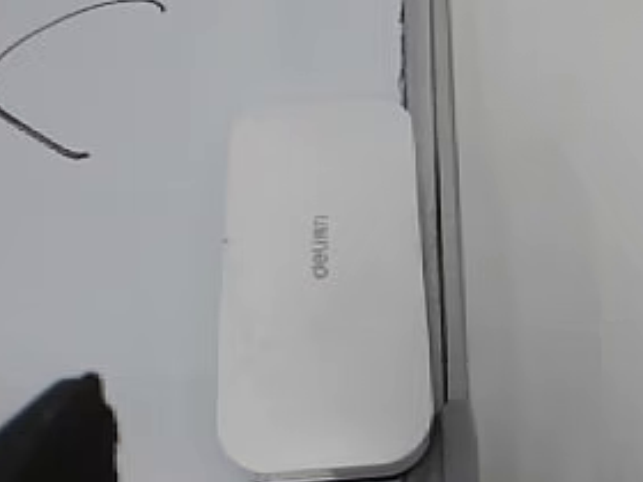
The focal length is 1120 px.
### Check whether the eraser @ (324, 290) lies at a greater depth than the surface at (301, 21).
No

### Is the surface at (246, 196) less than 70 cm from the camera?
Yes

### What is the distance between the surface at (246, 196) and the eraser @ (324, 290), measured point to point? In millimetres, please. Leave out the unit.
45

